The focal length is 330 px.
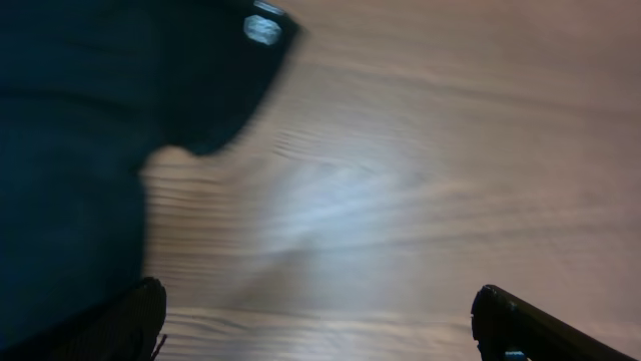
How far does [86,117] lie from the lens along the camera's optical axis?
22.0 cm

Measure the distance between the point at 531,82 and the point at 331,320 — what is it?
30.2cm

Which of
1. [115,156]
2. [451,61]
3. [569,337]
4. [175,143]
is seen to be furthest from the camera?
[451,61]

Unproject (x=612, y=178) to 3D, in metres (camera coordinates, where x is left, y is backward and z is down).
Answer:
(-0.296, -0.328, -0.002)

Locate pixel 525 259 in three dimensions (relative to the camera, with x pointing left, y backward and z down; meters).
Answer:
(-0.188, -0.299, 0.072)

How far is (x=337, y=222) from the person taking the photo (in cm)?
27.3

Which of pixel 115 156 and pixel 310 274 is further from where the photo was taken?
pixel 310 274

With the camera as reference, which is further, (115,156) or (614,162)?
(614,162)

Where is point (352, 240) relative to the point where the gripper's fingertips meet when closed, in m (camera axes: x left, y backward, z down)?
(-0.026, -0.178, 0.016)

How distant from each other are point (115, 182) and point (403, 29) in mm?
278

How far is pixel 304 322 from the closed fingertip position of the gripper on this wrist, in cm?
18.1

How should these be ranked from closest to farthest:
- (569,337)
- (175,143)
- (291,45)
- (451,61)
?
(569,337)
(175,143)
(291,45)
(451,61)

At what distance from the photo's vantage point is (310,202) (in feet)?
0.893

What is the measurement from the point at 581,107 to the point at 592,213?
109mm

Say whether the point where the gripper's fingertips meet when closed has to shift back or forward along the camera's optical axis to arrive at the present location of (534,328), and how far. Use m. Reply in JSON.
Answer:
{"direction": "back", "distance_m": 0.026}

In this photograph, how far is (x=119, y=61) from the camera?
0.771 feet

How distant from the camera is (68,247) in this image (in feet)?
0.708

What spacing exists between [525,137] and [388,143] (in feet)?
0.469

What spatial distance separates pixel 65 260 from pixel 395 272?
24.2 centimetres

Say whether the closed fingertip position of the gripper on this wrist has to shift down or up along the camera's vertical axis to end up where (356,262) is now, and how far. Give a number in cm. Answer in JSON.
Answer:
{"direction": "down", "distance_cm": 3.4}

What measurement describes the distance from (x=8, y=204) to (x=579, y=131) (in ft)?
1.593

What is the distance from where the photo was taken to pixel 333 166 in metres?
0.280

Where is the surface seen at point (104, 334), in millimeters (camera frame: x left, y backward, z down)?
(47, -69, 33)

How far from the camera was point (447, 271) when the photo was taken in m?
0.284

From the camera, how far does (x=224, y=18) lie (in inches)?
10.53

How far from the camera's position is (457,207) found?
0.965 ft

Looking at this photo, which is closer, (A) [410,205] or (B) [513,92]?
(A) [410,205]
